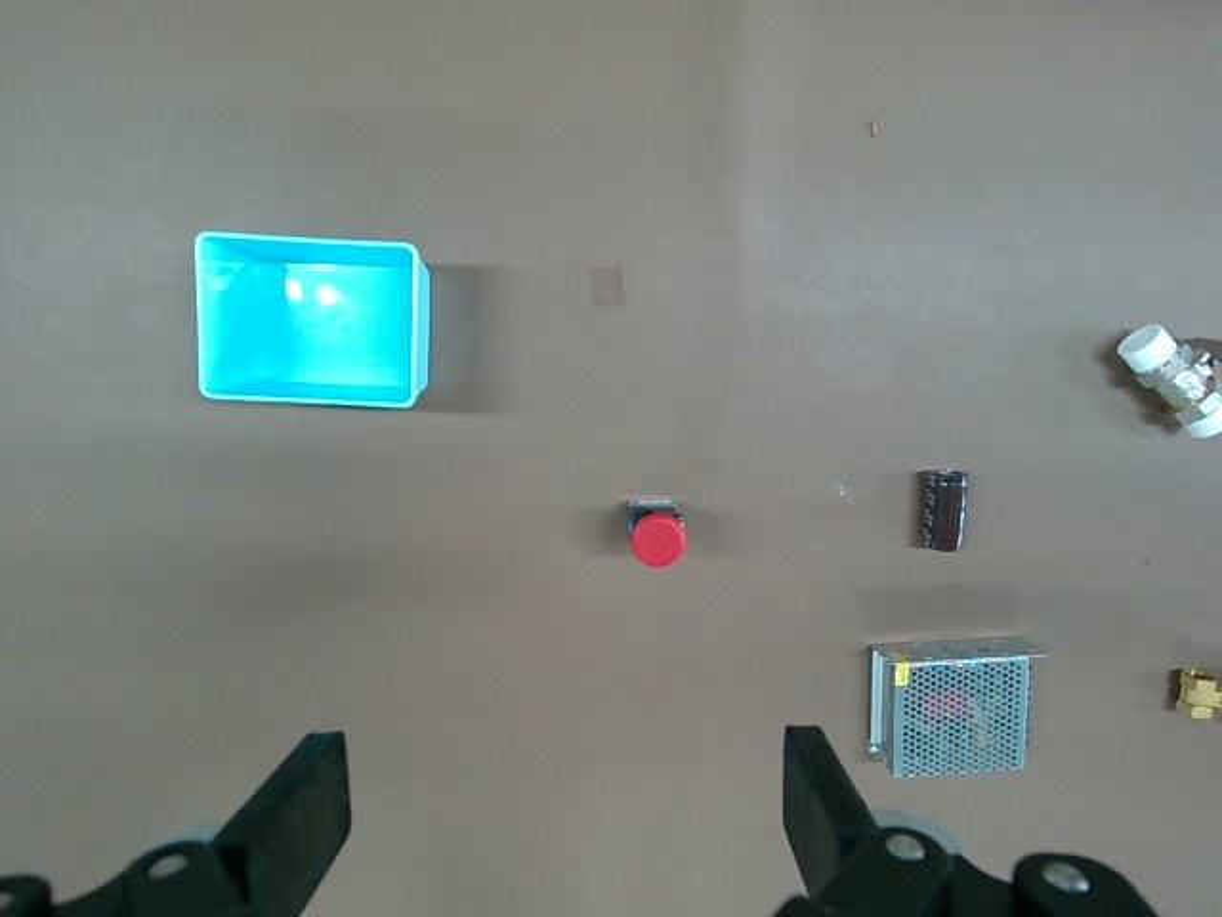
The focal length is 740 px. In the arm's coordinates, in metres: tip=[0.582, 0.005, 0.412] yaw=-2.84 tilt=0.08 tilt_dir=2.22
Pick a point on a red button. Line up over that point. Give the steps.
Red button: pixel (659, 535)
Going straight down, the gripper lands at: (589, 458)
Offset right in the image ≈ 0.048 m
Offset up in the image ≈ -0.045 m
Image right, in the arm's axes = (cos(yaw), sin(yaw)) = (cos(-2.84), sin(-2.84)) = (-0.955, -0.297)
Image up, in the arm's axes = (-sin(yaw), cos(yaw)) = (0.297, -0.955)
Move = offset right × image right + offset up × image up = 0.048 × (-0.955, -0.297) + (-0.045) × (0.297, -0.955) = (-0.059, 0.029) m
New position = tip + move = (0.582, 0.005) + (-0.059, 0.029) = (0.523, 0.034) m
Distance to move = √((-0.059)² + 0.029²) = 0.066 m
Lined up to begin with (within 0.02 m)? 0.066 ≥ 0.02, so no
